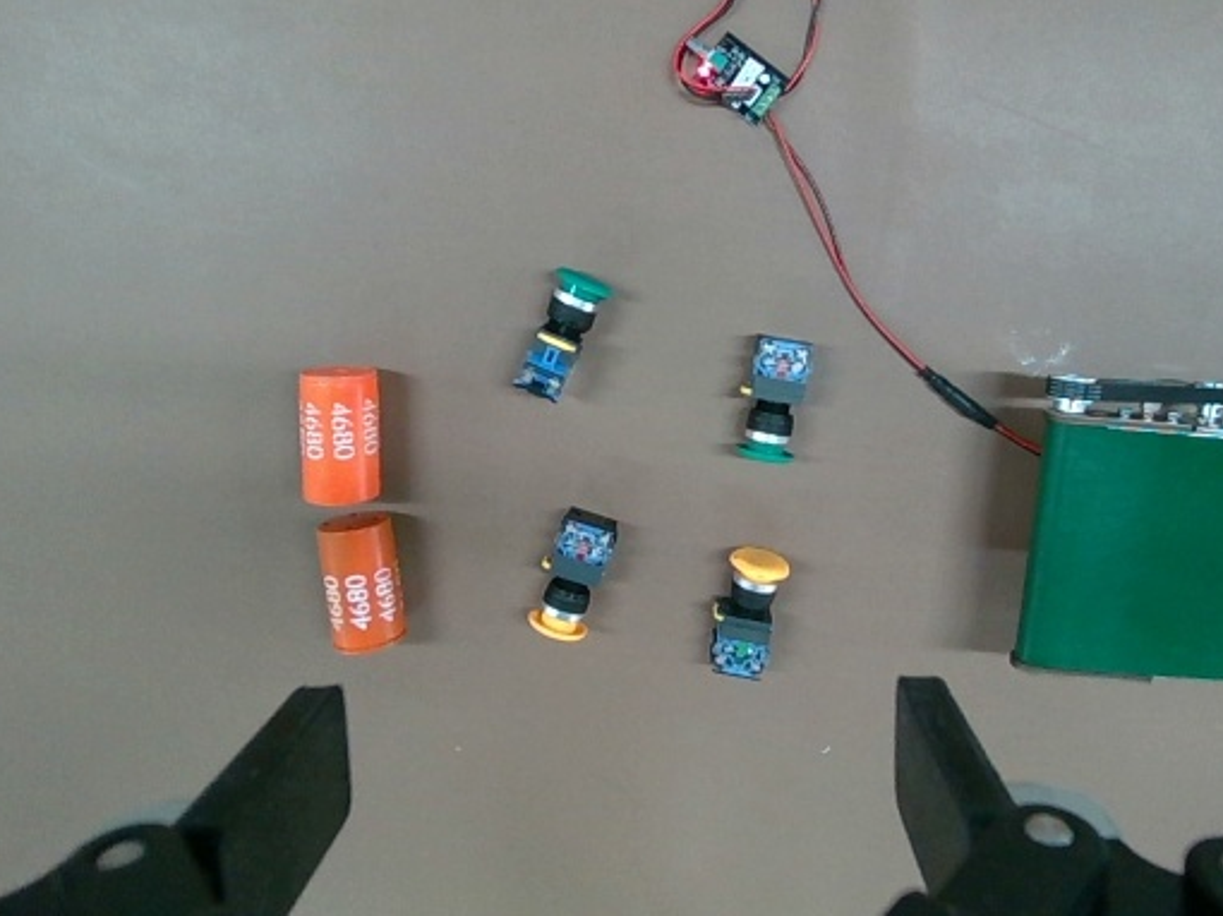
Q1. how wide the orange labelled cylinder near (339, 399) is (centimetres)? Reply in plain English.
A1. The width of the orange labelled cylinder near (339, 399) is 4.6 centimetres.

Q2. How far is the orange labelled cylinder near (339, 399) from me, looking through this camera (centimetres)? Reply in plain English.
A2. The orange labelled cylinder near (339, 399) lies at roughly 56.1 centimetres from the camera.

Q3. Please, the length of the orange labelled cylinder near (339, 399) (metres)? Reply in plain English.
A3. The estimate for the length of the orange labelled cylinder near (339, 399) is 0.084 metres.

